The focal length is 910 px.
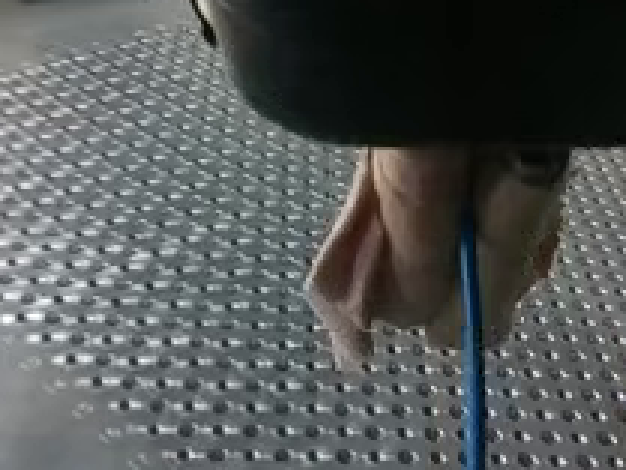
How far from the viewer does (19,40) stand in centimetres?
70.9

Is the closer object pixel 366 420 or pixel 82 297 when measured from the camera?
pixel 366 420

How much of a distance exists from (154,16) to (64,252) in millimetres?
322

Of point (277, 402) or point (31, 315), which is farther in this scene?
point (31, 315)

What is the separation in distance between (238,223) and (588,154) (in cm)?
27.6

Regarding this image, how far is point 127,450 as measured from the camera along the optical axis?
0.403m

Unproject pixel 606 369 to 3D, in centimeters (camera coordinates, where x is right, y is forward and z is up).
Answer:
(15.5, 46.9, -7.1)

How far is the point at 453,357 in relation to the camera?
46.6cm

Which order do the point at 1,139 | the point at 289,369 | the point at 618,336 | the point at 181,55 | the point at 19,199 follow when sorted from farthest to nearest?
the point at 181,55 > the point at 1,139 > the point at 19,199 > the point at 618,336 > the point at 289,369

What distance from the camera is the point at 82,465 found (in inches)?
15.53

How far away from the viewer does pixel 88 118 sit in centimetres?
62.7

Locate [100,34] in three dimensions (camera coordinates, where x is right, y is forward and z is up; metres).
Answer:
(-0.165, 0.734, 0.157)

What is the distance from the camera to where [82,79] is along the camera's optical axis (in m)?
0.670

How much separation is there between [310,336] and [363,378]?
0.039m

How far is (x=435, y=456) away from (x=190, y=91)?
0.360 m

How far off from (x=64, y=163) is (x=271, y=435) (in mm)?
253

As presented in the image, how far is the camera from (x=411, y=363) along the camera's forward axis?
1.509 feet

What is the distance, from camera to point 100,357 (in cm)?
44.8

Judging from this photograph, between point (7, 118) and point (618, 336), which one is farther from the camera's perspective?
point (7, 118)

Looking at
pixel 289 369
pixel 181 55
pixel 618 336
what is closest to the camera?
pixel 289 369

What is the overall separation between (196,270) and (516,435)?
0.195 meters

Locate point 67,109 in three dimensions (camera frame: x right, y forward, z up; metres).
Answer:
(-0.164, 0.634, 0.085)

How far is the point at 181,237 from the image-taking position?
52.9 centimetres
